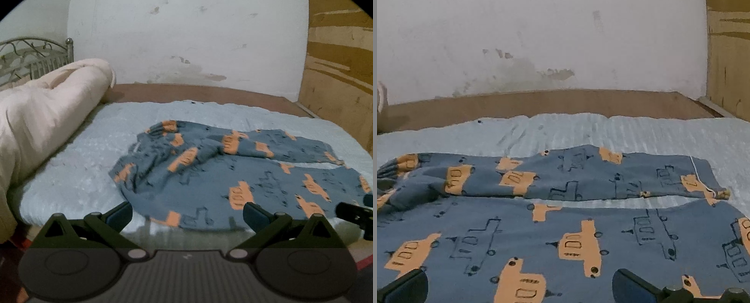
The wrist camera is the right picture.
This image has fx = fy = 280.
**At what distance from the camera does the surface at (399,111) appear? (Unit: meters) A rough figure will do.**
1.40 m, roughly.

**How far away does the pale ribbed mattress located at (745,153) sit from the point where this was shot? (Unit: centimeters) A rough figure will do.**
Estimated at 53 cm.

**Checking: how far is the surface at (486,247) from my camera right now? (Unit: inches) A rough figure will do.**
Looks like 11 in.

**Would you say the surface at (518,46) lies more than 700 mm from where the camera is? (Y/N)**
Y

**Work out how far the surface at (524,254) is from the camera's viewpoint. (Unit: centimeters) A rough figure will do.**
Looks like 27 cm.

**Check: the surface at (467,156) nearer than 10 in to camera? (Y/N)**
N

